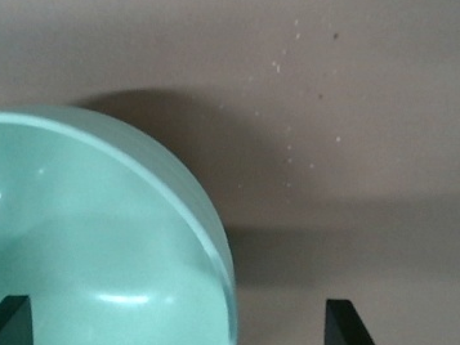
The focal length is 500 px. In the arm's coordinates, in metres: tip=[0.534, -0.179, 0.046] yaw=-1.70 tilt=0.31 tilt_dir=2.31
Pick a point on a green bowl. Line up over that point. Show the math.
Green bowl: pixel (53, 204)
Where the gripper would land: (204, 252)
Gap right in the picture ~ -0.069 m
Gap up in the picture ~ 0.009 m
Picture right, in the arm's axes = (cos(yaw), sin(yaw)) = (cos(-1.70), sin(-1.70)) = (-0.129, -0.992)
Picture up, in the arm's axes = (-sin(yaw), cos(yaw)) = (0.992, -0.129)
Move = gap right * picture right + gap up * picture up = -0.069 * (-0.129, -0.992) + 0.009 * (0.992, -0.129) = (0.018, 0.067) m
Target = tip + move = (0.534, -0.179) + (0.018, 0.067) = (0.552, -0.112) m
Distance to move = sqrt(0.018**2 + 0.067**2) = 0.069 m
Lined up before the move (within 0.02 m)? 0.069 >= 0.02, so no
